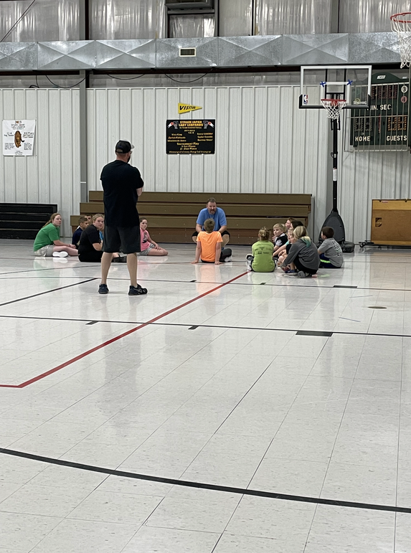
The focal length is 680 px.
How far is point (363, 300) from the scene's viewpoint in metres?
8.31

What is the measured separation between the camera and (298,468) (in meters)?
3.10

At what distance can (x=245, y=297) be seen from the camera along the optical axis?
8.52 m

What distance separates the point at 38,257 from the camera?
13.7 metres

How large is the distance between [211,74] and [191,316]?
1198 cm

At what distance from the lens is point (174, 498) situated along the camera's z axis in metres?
2.78

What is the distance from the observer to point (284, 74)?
17266 mm

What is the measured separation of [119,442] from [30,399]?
1.00m

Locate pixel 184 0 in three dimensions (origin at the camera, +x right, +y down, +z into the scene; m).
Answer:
(-0.52, -6.89, 17.05)

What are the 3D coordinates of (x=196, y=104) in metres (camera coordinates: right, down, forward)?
(-0.22, -4.44, 17.64)

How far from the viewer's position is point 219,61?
1698 cm

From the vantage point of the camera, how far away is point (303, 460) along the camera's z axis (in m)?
3.19

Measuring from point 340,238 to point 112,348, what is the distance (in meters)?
10.7

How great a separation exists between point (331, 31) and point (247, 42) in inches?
82.6

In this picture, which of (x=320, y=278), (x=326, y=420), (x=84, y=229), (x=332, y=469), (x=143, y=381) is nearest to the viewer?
(x=332, y=469)

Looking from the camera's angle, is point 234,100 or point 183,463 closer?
point 183,463

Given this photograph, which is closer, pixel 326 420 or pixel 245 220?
pixel 326 420

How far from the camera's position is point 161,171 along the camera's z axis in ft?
59.2

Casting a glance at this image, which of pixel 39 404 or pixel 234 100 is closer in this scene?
pixel 39 404

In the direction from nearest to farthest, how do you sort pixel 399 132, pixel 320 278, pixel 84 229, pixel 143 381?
1. pixel 143 381
2. pixel 320 278
3. pixel 84 229
4. pixel 399 132

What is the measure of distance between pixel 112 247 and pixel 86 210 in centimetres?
951

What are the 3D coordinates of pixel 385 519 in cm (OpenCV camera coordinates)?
(68, 92, 259)

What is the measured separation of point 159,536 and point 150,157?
53.1 ft
